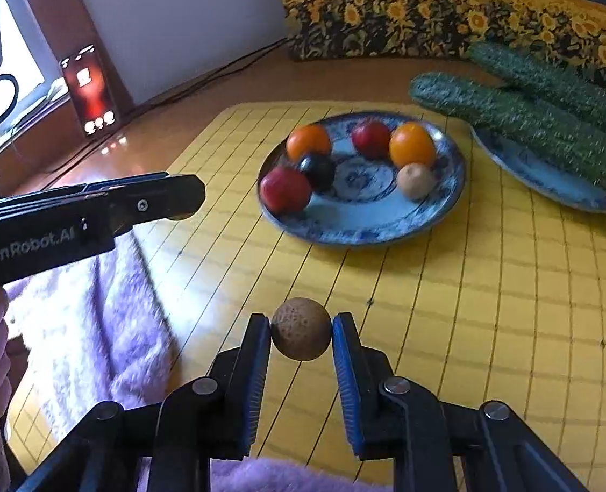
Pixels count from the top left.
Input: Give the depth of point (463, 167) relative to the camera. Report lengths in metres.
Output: Depth: 0.20 m.
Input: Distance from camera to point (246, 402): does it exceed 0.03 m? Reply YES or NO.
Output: YES.
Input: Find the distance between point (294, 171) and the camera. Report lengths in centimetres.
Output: About 20 cm from the camera.
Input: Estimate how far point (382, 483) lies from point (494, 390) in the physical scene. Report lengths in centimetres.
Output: Just about 7 cm.
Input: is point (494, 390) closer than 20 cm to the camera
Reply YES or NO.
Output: YES.
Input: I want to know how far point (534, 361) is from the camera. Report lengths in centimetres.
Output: Depth: 13 cm.
